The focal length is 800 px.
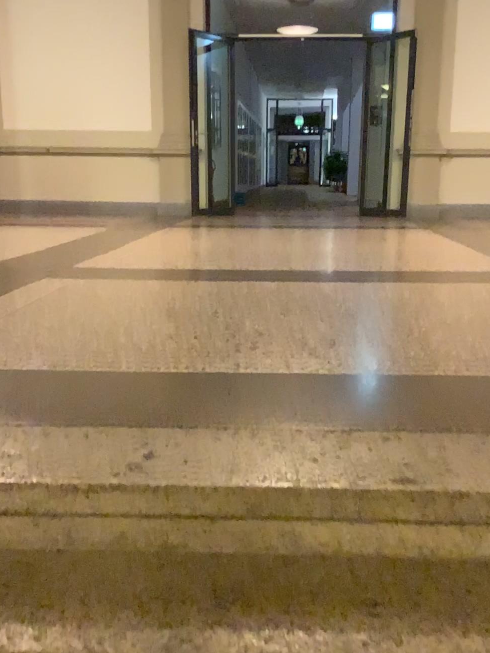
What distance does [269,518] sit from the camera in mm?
1548

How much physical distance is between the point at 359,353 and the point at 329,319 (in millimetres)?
541

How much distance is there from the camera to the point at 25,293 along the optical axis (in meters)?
3.82

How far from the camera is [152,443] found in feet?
5.93

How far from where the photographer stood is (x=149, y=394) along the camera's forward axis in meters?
2.16

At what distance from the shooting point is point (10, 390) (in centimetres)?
216

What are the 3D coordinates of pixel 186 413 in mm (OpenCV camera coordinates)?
(-147, 219, 2010)

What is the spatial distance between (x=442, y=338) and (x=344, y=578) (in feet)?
4.92

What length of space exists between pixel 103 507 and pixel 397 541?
1.91 ft

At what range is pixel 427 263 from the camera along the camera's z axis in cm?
459

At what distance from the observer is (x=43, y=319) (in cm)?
317

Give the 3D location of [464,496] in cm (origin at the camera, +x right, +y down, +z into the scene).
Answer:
(42, 33, 152)

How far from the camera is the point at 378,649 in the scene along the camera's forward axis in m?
1.25

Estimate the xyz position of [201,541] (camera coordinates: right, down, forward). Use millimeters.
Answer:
(-87, 429, 1576)

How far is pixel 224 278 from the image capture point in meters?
4.10
